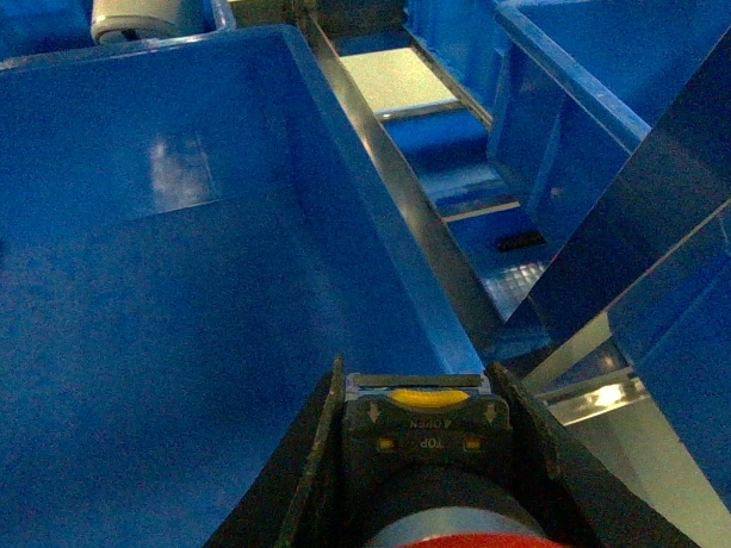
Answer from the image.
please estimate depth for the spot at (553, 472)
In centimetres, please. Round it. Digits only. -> 7
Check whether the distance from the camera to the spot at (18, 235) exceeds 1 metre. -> no
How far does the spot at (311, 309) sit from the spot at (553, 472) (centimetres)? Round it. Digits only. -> 38
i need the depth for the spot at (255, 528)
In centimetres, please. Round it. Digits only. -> 6
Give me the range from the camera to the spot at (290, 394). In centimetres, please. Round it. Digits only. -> 38
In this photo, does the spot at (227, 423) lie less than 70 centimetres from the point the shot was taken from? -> yes
